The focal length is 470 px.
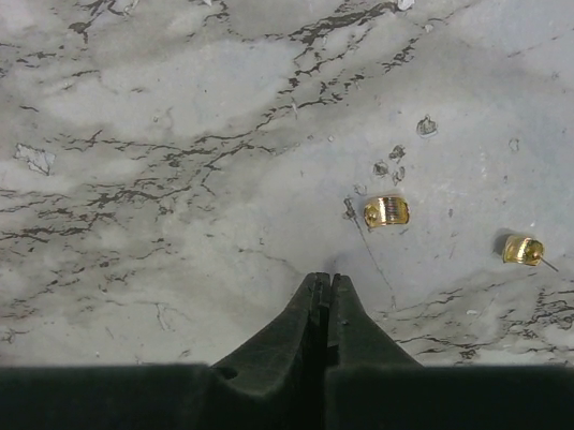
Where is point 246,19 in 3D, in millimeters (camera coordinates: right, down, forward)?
(-11, -55, 134)

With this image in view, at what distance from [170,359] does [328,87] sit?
112 mm

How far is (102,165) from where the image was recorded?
0.153 metres

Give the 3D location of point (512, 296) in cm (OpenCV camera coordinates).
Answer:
(7.9, 2.9, 15.5)

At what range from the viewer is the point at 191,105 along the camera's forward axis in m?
0.144

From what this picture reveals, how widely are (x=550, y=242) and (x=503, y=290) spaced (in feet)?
0.075

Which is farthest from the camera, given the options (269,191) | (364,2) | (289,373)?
(269,191)

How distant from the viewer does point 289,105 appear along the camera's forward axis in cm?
14.1

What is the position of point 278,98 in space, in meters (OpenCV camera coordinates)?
(-0.002, -0.035, 0.140)

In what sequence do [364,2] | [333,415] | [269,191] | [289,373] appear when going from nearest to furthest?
[333,415] → [289,373] → [364,2] → [269,191]

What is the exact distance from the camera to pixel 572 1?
122 mm

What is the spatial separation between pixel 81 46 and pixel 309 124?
0.224ft

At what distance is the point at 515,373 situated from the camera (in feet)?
0.101

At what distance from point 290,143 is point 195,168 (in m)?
0.031

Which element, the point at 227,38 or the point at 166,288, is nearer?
the point at 227,38

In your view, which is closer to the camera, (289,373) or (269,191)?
(289,373)

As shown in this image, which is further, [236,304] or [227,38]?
[236,304]

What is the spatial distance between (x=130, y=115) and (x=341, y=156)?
64 mm

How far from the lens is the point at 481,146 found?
0.455 ft

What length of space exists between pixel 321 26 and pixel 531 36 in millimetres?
61

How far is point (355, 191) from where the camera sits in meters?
0.148

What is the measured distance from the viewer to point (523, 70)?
130mm

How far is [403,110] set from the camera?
0.452ft
